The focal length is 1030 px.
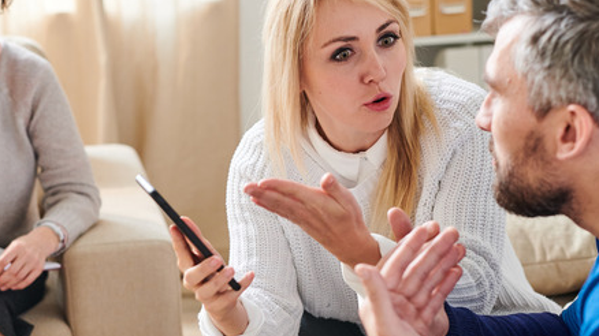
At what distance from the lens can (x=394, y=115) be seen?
1706 millimetres

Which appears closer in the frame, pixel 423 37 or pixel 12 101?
pixel 12 101

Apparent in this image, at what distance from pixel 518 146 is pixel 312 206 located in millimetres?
279

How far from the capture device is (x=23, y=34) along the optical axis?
3088 mm

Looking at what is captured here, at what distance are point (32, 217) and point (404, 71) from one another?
3.15 feet

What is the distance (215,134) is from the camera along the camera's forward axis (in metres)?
3.33

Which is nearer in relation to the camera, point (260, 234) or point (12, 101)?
point (260, 234)

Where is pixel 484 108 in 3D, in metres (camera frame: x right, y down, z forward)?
(0.21, -0.07, 1.16)

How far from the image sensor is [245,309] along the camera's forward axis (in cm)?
154

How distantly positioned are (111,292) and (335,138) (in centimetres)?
56

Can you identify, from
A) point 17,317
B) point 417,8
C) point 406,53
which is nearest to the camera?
point 406,53

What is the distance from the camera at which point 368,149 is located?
5.61 ft

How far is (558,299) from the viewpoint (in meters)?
2.09

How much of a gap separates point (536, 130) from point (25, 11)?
2333 millimetres

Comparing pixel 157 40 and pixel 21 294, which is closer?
pixel 21 294

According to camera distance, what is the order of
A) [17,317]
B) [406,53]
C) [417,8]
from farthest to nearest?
[417,8] → [17,317] → [406,53]

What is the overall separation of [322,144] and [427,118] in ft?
0.58

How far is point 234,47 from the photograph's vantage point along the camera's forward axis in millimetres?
3309

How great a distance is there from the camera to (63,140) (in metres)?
2.12

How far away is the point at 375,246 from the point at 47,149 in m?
1.03

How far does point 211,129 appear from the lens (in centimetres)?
333

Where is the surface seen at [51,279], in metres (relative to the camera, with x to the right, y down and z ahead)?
(-0.56, 0.25, 2.28)

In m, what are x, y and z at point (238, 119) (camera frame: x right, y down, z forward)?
(-0.20, -0.16, 3.36)
